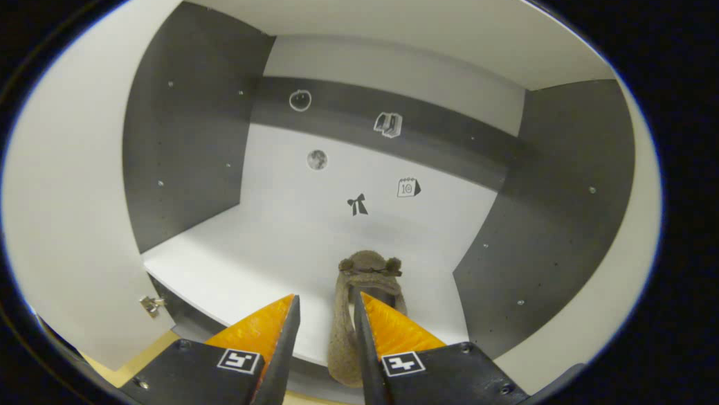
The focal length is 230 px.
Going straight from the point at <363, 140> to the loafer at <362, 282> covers 26.4 cm.
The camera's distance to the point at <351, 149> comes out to 38.0 cm.
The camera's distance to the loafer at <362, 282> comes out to 21.3 cm.
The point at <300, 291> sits 27.0 cm from the camera.
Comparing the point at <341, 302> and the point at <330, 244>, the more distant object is the point at <330, 244>.
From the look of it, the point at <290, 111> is 36.7 cm from the camera.
